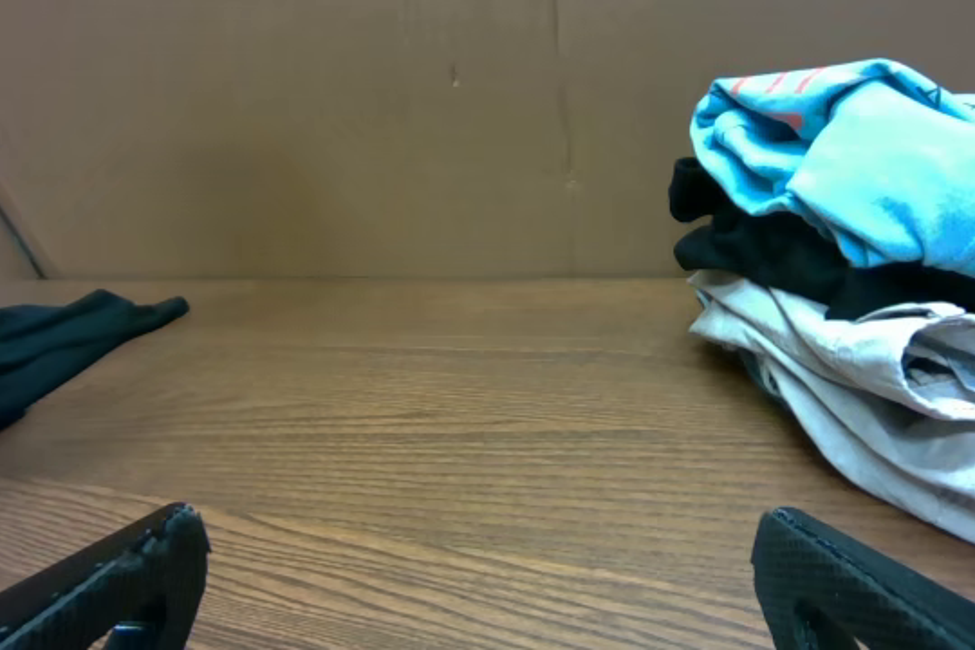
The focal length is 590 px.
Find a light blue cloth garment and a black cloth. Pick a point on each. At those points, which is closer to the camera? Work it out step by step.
Light blue cloth garment: pixel (914, 168), depth: about 27.7 cm
Black cloth: pixel (766, 246), depth: about 36.3 cm
Compare the depths: 27.7 < 36.3
Closer: light blue cloth garment
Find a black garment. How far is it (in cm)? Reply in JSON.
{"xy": [8, 358], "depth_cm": 62.6}
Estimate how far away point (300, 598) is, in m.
0.32
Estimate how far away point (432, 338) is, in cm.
56.4
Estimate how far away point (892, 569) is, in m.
0.07
